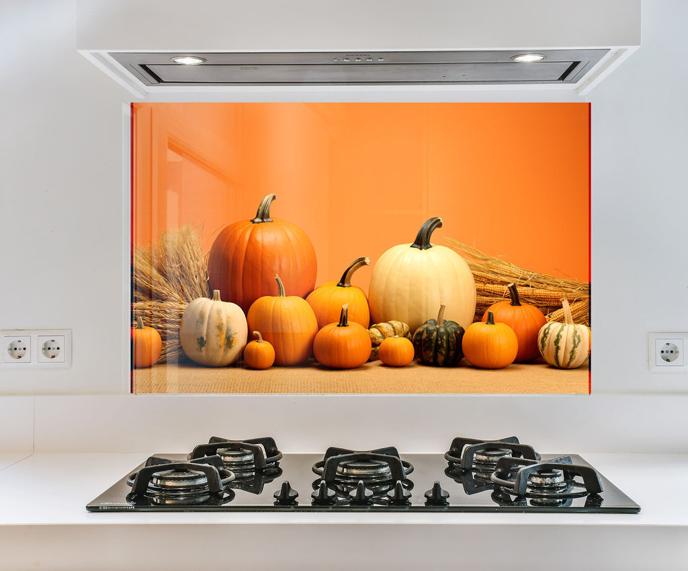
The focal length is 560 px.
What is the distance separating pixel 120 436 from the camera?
50.0 inches

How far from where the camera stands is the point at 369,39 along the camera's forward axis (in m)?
0.96

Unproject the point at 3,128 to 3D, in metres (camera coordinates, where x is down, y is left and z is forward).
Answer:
(-0.36, 0.79, 1.30)

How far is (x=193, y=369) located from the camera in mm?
1305

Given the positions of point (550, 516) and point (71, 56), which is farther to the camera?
point (71, 56)

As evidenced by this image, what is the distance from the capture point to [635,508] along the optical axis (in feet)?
2.90

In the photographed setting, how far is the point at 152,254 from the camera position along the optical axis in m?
1.31

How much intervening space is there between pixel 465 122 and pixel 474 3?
376 millimetres

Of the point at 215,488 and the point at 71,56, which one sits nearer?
the point at 215,488

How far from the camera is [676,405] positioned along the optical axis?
1.25 m

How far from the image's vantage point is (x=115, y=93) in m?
1.31

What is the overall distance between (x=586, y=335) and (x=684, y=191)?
1.29ft

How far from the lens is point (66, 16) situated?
131 centimetres

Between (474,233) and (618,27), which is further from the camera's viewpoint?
(474,233)

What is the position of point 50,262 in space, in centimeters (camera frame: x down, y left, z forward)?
(-5, 68, 130)

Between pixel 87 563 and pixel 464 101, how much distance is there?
46.5 inches

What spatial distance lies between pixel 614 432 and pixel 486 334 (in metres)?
0.35

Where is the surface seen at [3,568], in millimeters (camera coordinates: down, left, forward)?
(434, 521, 859)

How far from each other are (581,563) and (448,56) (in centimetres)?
87

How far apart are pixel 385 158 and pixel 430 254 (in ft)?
0.81

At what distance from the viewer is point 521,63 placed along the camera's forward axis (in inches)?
41.5
